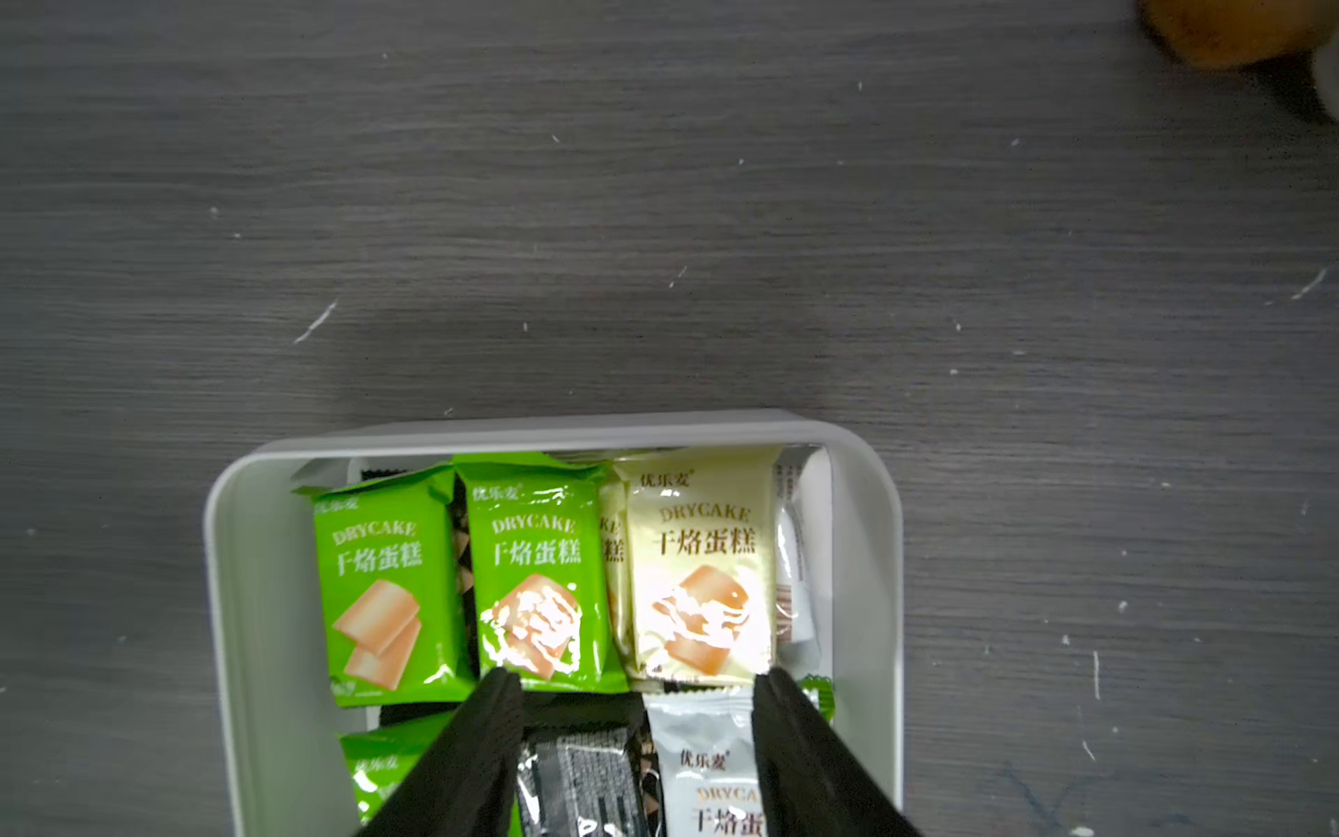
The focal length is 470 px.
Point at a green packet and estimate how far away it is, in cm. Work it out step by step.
Position in the image: (541, 588)
Endpoints: (475, 579), (604, 567)
Span in pixels = sqrt((604 - 475)^2 + (579 - 567)^2) = 130 px
Actual span ≈ 4.2 cm
Distance from the camera = focal length * actual span / span in pixels = 470 * 4.2 / 130 = 15.2 cm
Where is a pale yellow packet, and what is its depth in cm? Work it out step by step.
Position in the image: (699, 492)
Endpoints: (632, 568), (774, 565)
Span in pixels = sqrt((774 - 632)^2 + (568 - 565)^2) = 142 px
Actual span ≈ 4.3 cm
Distance from the camera = focal length * actual span / span in pixels = 470 * 4.3 / 142 = 14.2 cm
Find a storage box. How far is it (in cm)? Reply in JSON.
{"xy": [286, 725], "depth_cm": 13.8}
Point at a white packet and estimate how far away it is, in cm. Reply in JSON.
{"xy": [699, 722], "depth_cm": 15.0}
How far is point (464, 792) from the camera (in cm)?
6.6
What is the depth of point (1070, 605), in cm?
16.2
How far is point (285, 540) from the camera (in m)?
0.140
